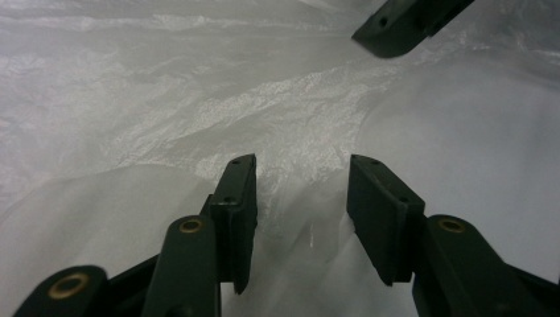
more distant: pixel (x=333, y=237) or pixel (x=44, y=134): pixel (x=44, y=134)
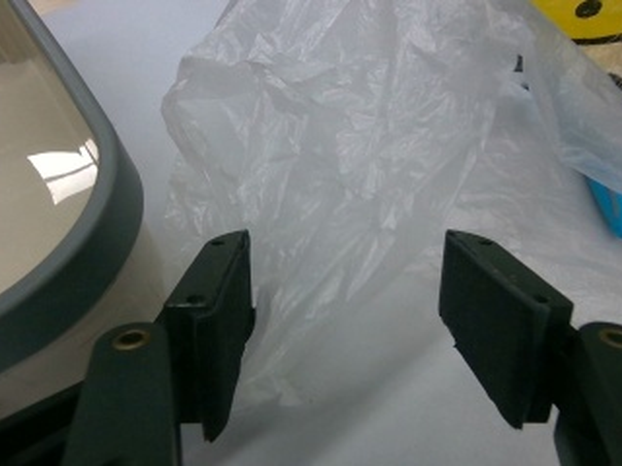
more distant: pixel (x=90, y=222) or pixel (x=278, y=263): pixel (x=278, y=263)
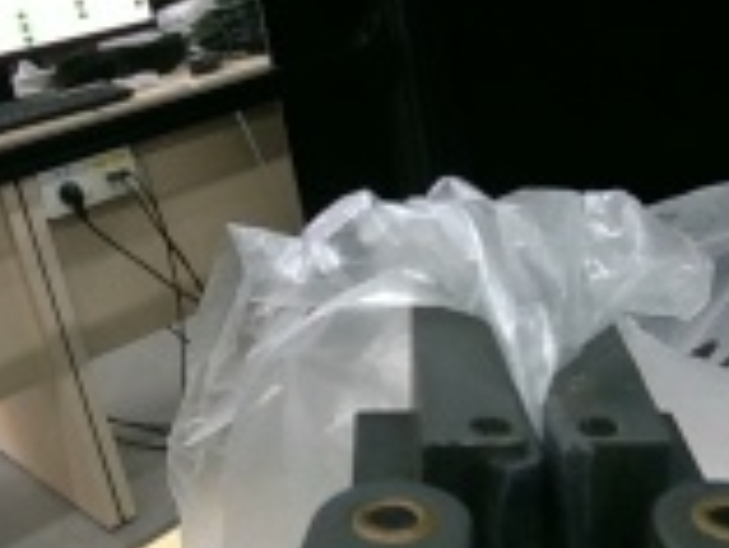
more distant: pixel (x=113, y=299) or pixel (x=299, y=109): pixel (x=113, y=299)
